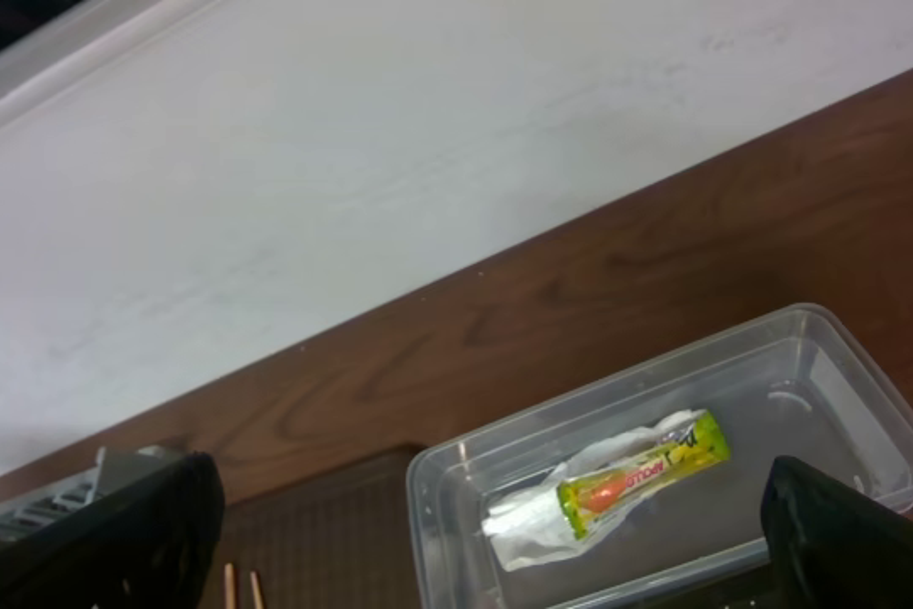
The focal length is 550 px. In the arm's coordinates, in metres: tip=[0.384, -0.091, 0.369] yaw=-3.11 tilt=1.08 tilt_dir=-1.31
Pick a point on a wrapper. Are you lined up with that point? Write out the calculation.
Wrapper: at (633, 482)
Spot straight below the gripper: below the picture
Gap right in the picture ≈ -0.024 m
Gap up in the picture ≈ 0.101 m
Picture right, in the arm's axes = (cos(yaw), sin(yaw)) = (cos(-3.11), sin(-3.11)) = (-1.000, -0.032)
Picture up, in the arm's axes = (-sin(yaw), cos(yaw)) = (0.032, -1.000)
Move = gap right × picture right + gap up × picture up = -0.024 × (-1.000, -0.032) + 0.101 × (0.032, -1.000) = (0.027, -0.100) m
New position = tip + move = (0.384, -0.091) + (0.027, -0.100) = (0.411, -0.191) m
Distance to move = √(0.027² + (-0.100)²) = 0.104 m
Lined up (within 0.02 m)? 0.104 ≥ 0.02, so no
